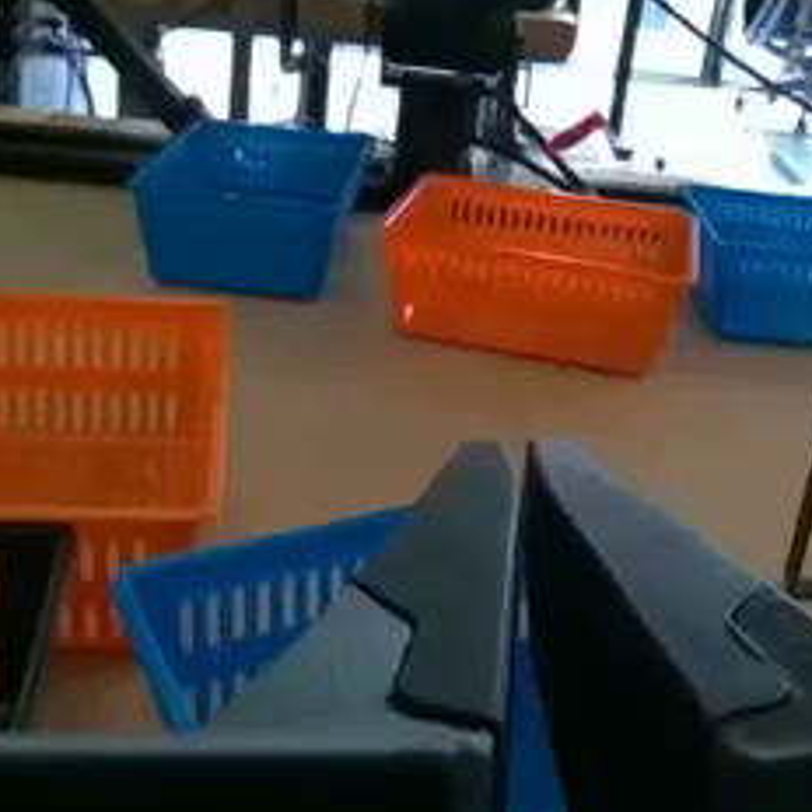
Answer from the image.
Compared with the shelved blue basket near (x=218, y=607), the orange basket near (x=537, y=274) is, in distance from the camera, farther.
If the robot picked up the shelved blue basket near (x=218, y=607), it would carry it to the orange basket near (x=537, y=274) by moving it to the right in the frame.
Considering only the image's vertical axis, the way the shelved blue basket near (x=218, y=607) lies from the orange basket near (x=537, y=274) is down.
